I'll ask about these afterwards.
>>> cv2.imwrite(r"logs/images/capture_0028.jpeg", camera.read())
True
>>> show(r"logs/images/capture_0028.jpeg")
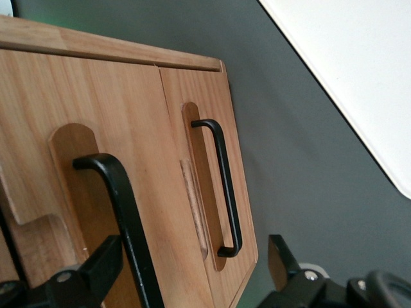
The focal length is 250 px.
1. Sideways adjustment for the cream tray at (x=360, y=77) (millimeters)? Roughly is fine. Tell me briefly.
Probably 194 mm to the right.
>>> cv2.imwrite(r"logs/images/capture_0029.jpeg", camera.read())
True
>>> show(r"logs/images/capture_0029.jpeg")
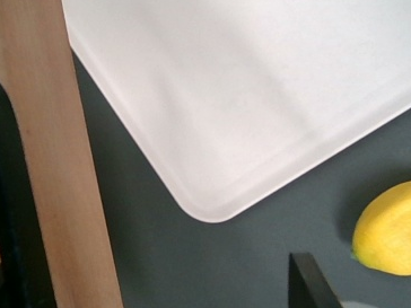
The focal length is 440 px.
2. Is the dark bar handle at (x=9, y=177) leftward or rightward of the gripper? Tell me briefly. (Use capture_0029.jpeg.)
Easy: left.
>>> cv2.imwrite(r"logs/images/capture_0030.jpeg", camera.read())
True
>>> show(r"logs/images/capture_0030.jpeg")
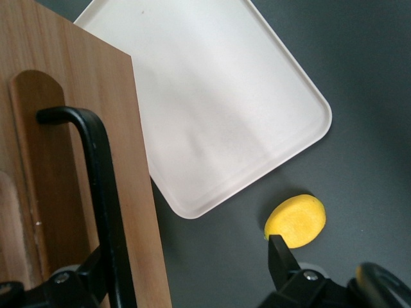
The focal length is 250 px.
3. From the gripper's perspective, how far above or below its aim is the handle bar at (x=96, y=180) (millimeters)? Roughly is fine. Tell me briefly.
Should be 46 mm up.
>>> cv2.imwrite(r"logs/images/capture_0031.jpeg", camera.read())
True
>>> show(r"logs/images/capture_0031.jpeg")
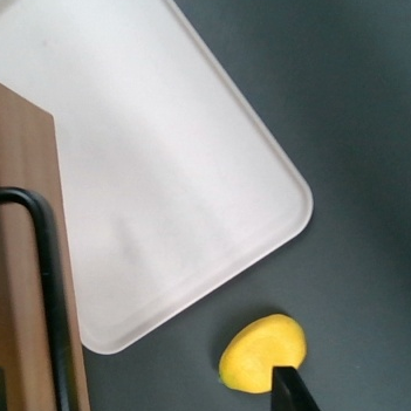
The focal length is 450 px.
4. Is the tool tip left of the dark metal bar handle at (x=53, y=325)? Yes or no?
No.
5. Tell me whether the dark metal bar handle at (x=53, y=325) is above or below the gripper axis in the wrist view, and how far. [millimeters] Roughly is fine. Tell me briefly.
A correction of 10 mm up.
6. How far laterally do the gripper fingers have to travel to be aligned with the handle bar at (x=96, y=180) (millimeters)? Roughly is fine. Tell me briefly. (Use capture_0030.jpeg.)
Something like 42 mm to the left.
